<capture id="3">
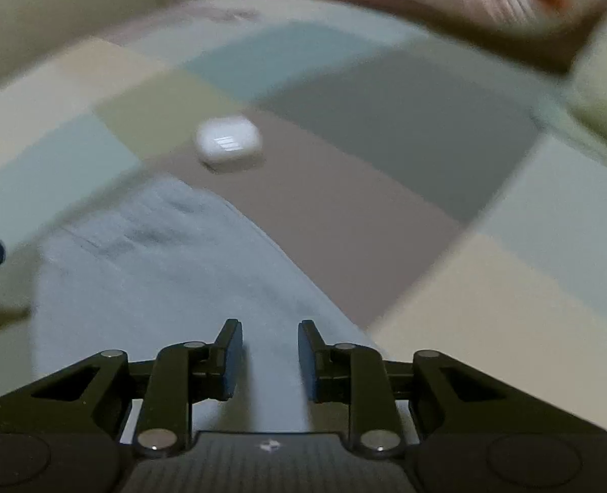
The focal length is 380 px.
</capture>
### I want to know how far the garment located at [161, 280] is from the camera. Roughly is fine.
190 millimetres.

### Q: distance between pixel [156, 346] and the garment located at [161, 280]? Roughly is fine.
41 millimetres.

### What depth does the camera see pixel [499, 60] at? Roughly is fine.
419 millimetres.

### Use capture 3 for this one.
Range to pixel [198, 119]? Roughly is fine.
333 millimetres.

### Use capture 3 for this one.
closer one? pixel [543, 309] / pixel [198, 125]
Pixel [543, 309].

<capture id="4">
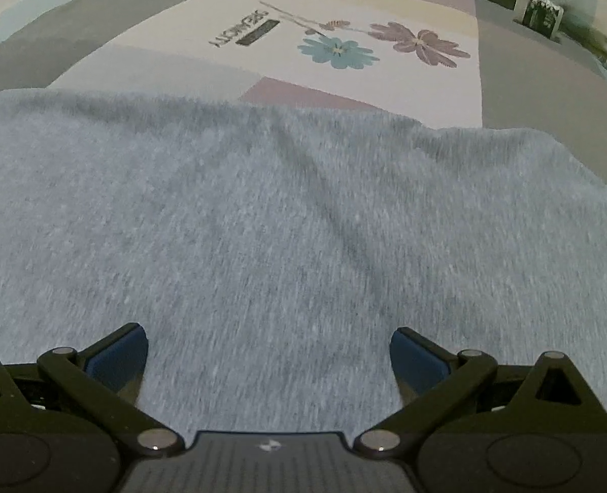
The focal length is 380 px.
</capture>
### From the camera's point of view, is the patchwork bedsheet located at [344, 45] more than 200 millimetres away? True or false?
True.

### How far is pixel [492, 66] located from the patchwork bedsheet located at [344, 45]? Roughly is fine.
165 millimetres.

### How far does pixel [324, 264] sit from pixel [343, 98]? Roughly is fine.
152 millimetres.

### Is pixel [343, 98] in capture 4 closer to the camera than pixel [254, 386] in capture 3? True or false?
False.

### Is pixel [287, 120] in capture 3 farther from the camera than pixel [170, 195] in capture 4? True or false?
True.

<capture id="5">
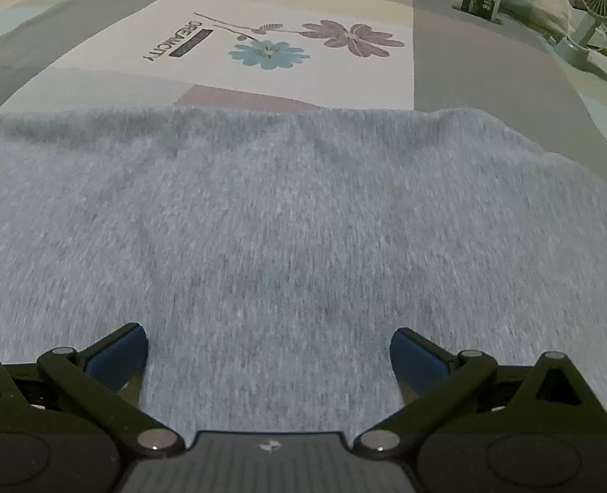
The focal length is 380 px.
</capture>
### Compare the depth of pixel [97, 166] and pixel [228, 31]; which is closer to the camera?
Pixel [97, 166].

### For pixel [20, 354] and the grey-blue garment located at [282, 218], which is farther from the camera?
The grey-blue garment located at [282, 218].

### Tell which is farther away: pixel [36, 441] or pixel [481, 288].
Pixel [481, 288].

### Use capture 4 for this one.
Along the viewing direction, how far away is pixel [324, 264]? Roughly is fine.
166 millimetres.

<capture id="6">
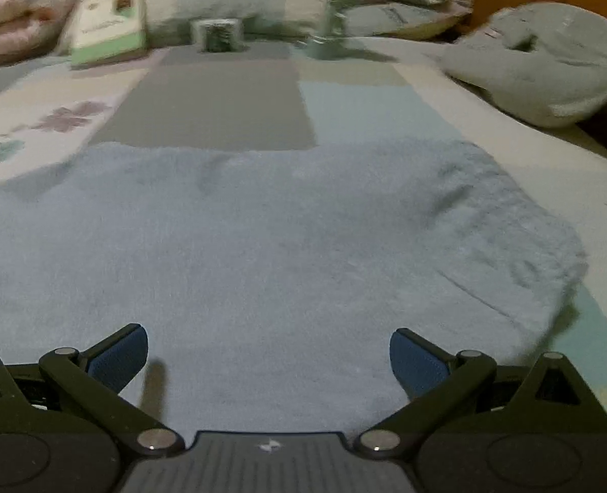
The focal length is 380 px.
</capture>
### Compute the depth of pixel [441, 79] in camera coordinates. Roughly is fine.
562 millimetres.

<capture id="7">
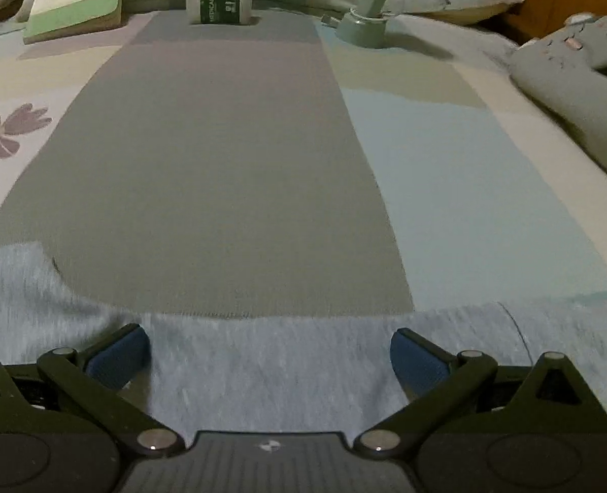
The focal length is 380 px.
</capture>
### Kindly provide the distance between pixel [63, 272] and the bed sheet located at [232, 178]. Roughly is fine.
111 millimetres.

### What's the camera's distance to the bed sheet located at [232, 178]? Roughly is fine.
220 millimetres.

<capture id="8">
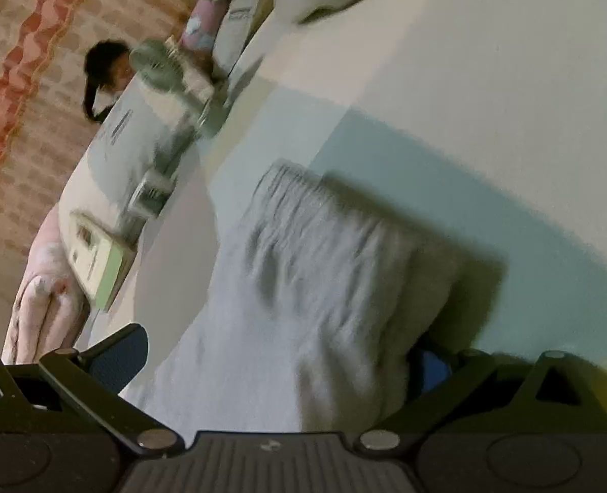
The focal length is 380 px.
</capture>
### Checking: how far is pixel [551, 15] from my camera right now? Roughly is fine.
130 millimetres.

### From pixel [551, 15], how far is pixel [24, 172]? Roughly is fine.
2877 millimetres.

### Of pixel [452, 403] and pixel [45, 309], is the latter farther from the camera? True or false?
True.

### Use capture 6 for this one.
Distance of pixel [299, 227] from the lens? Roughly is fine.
225 millimetres.

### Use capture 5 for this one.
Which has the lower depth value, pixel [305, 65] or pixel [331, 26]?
Pixel [305, 65].

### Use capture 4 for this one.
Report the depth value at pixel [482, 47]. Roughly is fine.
369 millimetres.

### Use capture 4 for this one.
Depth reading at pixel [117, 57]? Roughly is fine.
280 millimetres.

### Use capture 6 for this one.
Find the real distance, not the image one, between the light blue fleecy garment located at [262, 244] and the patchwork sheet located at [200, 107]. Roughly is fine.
269 millimetres.

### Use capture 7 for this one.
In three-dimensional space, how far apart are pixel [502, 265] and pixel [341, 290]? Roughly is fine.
103 millimetres.

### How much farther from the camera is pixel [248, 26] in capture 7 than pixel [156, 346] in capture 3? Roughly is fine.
272 millimetres.

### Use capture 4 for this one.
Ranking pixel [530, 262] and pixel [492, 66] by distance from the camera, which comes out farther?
Pixel [492, 66].

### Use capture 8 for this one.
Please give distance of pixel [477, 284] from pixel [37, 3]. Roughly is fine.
2763 millimetres.

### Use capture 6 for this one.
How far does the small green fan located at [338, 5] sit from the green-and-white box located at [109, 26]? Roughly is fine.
480 millimetres.

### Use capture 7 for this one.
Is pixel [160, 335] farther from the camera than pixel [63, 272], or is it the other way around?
Pixel [63, 272].

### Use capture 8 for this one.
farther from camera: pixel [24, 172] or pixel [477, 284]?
Pixel [24, 172].

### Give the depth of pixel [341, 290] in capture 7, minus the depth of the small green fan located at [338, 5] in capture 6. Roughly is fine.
-383 millimetres.

